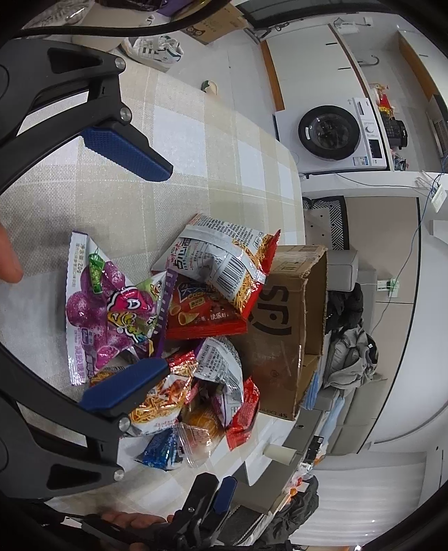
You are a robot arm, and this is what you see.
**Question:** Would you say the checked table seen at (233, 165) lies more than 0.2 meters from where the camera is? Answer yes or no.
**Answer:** Yes

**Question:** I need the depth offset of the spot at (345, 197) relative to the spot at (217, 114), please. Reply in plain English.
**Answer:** The gap is 2.11 meters.

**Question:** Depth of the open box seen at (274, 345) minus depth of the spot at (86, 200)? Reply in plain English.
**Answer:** Roughly 0.11 meters farther from the camera.

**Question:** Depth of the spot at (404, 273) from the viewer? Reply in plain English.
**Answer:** Depth: 2.07 meters.

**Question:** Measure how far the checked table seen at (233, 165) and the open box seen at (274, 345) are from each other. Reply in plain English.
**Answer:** Roughly 0.30 meters.

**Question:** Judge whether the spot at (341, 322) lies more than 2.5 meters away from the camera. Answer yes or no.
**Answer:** No

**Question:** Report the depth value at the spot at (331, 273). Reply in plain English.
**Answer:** It's roughly 1.85 meters from the lens.

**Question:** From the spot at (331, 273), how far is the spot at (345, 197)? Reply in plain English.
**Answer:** Around 1.27 meters, point to point.

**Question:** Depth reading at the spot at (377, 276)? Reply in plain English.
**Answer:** Depth: 2.29 meters.

